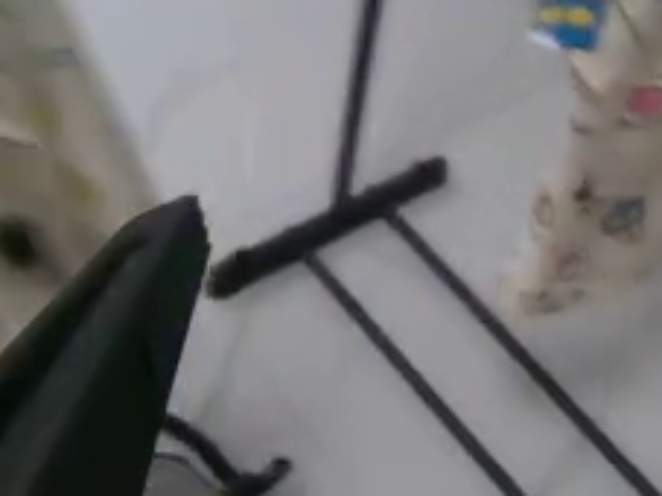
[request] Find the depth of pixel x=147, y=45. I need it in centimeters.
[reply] 150.6 cm.
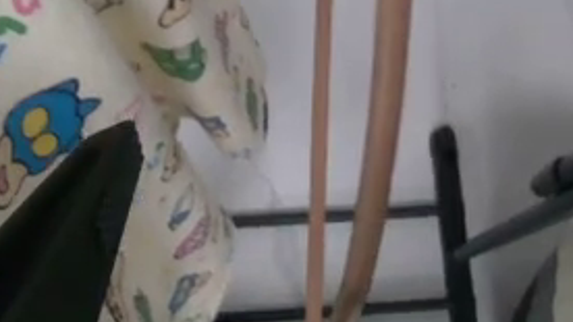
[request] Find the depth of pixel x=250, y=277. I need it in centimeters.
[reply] 101.7 cm.
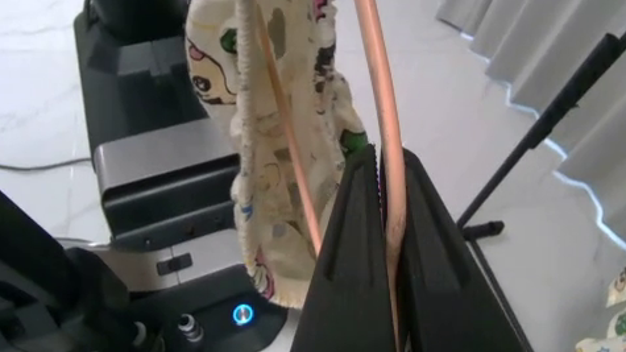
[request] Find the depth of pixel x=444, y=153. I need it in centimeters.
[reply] 146.5 cm.
